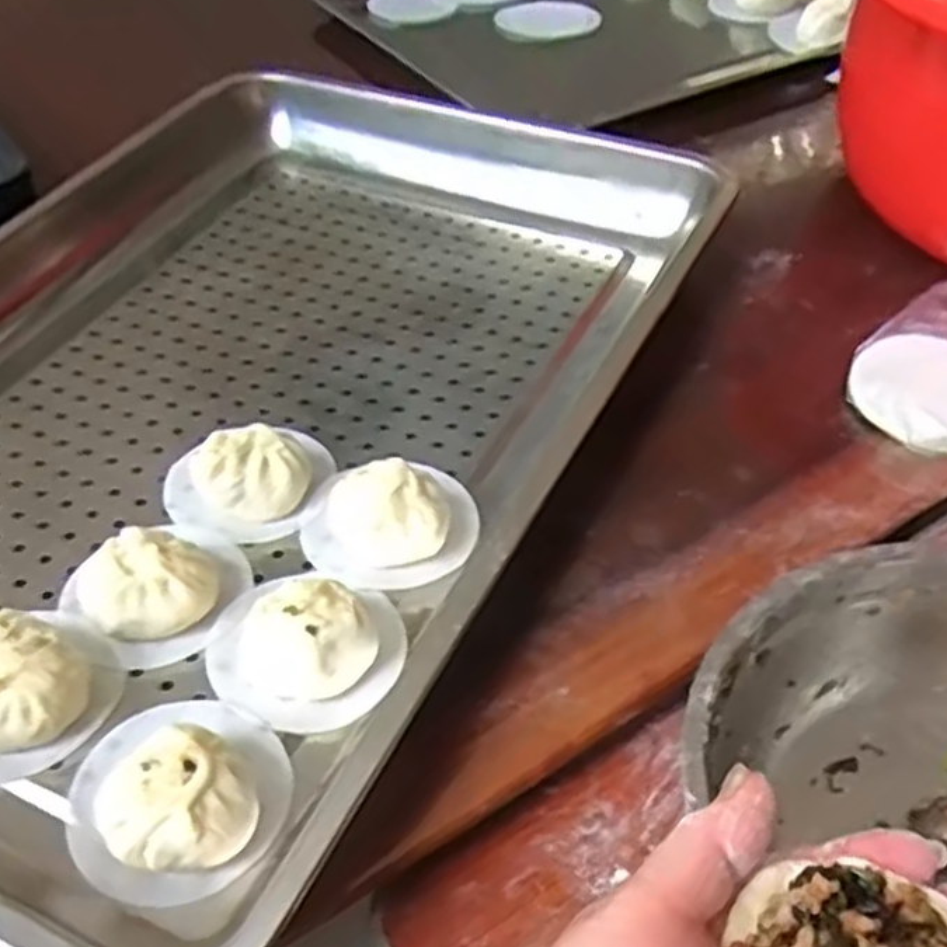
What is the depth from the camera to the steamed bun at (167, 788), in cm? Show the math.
Edges: (93, 805), (260, 805)
True span across the view ~ 6.2 cm
Span in pixels = 260 - 93 = 167 px
Focal length ~ 950 px
Depth = focal length * true span / span in pixels = 950 * 6.2 / 167 = 35.3 cm
